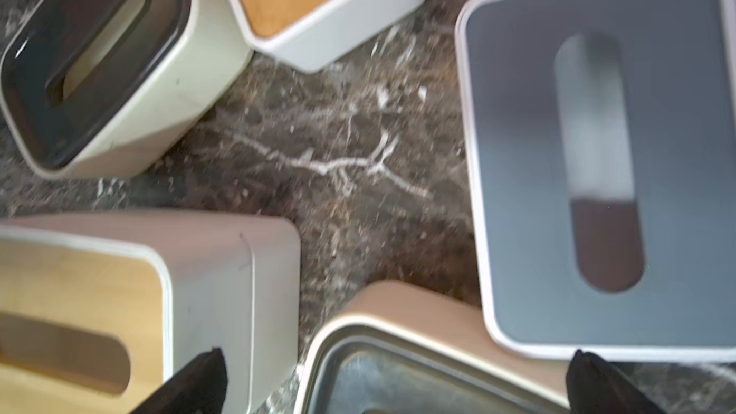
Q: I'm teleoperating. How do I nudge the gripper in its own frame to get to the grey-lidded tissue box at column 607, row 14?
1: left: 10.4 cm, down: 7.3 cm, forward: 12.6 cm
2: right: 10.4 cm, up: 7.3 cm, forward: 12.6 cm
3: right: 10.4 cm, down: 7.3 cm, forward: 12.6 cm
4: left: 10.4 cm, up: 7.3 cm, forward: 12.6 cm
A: 2
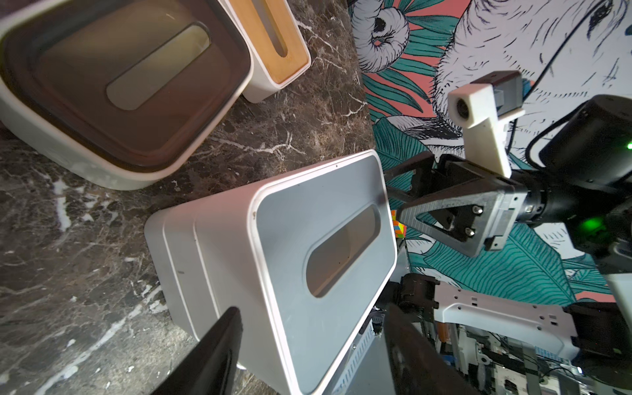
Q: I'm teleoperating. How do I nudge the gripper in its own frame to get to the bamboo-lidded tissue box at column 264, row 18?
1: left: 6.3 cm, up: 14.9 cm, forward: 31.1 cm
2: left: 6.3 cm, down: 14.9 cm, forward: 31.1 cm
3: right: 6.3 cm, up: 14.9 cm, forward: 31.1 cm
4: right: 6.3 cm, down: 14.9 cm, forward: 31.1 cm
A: 1
